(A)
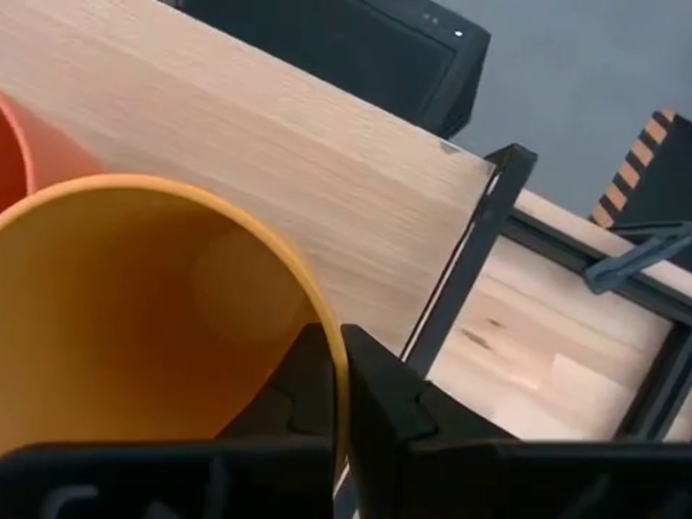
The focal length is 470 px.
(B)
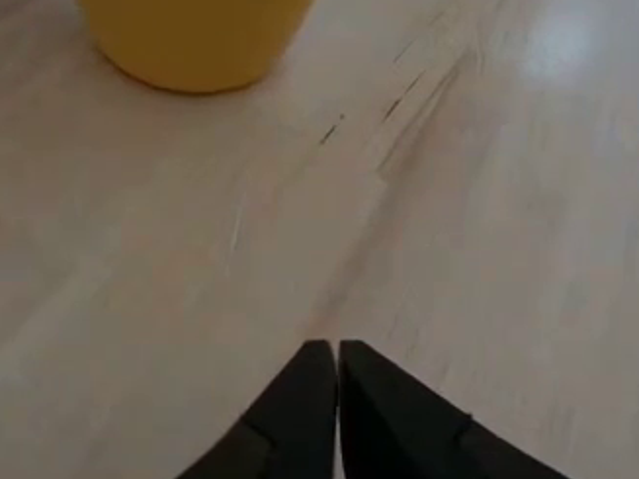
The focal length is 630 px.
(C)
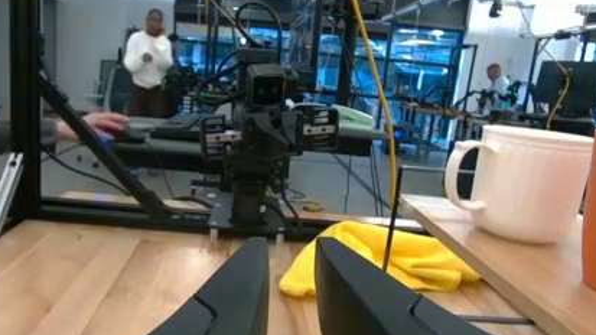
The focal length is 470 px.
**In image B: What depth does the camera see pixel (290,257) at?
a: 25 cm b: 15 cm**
b: 15 cm

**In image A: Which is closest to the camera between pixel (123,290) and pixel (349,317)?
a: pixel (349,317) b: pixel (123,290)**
b: pixel (123,290)

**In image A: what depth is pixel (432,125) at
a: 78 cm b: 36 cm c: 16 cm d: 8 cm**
a: 78 cm

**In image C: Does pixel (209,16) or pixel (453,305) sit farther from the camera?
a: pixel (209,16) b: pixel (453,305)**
a: pixel (209,16)

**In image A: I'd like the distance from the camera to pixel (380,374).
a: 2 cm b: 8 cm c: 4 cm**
b: 8 cm

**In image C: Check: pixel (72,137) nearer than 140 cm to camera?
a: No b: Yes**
b: Yes

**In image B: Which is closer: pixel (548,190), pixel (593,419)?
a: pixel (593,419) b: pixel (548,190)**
a: pixel (593,419)

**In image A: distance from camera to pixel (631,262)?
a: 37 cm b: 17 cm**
a: 37 cm

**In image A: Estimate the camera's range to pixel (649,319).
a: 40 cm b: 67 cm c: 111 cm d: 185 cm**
a: 40 cm

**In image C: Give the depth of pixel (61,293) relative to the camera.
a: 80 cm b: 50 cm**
b: 50 cm

